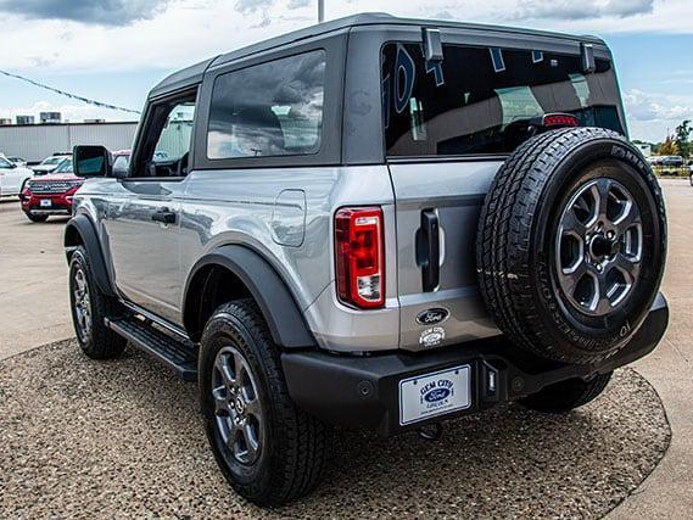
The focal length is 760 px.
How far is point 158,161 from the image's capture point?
467 centimetres

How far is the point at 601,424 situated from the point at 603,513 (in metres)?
1.02

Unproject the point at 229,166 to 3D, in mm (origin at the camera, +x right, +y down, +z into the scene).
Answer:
(-551, -442, 3598)

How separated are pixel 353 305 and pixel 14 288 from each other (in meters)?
7.41

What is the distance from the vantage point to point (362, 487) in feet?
11.2

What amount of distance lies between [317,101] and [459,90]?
0.59m

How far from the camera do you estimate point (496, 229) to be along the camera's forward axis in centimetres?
275

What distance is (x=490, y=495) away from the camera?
10.9ft

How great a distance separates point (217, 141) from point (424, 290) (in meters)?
1.47

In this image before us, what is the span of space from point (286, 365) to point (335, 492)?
776 millimetres

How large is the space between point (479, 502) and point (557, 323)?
972 mm

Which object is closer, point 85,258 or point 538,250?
point 538,250

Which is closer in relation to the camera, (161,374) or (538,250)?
(538,250)

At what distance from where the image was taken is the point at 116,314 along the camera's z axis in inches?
210

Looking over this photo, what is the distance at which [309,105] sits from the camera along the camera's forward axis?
122 inches

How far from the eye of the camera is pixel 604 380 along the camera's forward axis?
4013 mm

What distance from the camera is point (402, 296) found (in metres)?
2.81

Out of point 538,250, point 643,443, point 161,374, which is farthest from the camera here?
point 161,374

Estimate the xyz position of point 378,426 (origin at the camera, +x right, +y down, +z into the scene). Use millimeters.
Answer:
(116, 613, 2793)

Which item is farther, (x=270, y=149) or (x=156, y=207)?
(x=156, y=207)

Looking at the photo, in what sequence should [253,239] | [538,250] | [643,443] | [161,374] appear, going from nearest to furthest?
[538,250] → [253,239] → [643,443] → [161,374]

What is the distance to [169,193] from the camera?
4067 millimetres

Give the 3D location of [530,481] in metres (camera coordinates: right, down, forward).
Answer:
(0.83, 1.00, 3.43)
